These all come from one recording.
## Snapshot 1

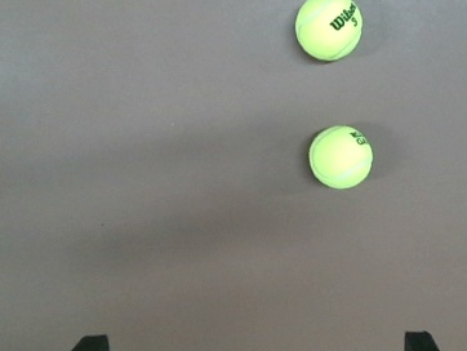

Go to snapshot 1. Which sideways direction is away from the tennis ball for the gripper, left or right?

Left

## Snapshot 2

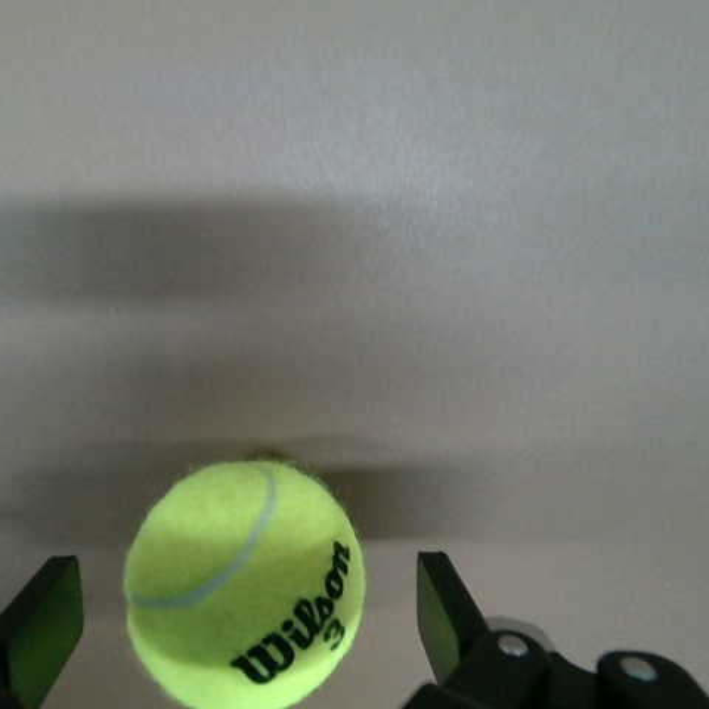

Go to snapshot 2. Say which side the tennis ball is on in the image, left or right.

Left

